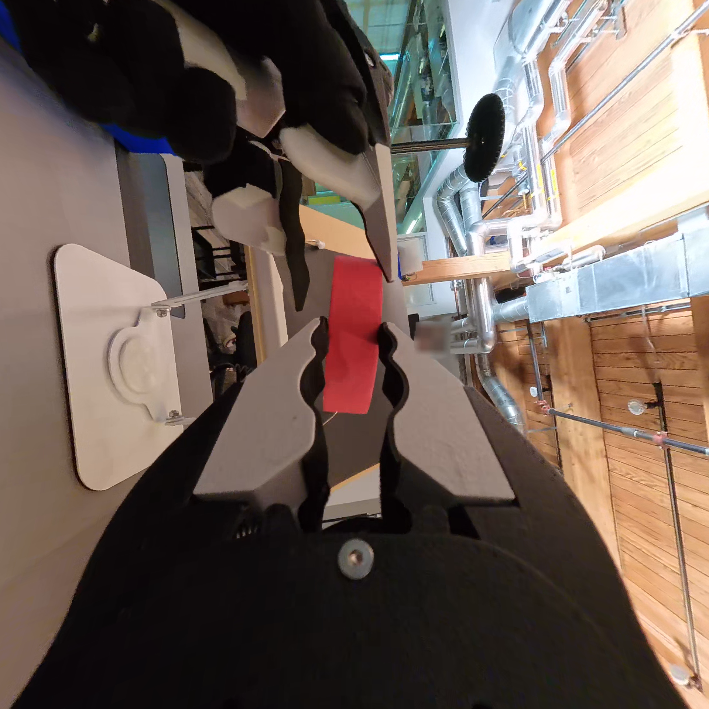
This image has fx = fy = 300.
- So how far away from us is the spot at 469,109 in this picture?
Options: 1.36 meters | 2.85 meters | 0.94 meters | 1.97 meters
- 2.85 meters
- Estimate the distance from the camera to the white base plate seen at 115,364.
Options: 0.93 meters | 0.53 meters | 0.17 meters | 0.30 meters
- 0.30 meters
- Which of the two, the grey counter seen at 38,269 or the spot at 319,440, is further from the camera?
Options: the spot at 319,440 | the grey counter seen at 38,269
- the grey counter seen at 38,269
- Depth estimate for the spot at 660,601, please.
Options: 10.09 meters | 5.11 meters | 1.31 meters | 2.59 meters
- 2.59 meters
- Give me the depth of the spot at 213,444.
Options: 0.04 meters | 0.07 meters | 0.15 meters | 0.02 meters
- 0.07 meters
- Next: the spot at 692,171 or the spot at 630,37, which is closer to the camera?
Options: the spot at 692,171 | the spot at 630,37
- the spot at 692,171
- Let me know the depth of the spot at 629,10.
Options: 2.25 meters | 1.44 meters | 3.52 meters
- 2.25 meters
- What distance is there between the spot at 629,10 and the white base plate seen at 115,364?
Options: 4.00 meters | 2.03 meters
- 4.00 meters
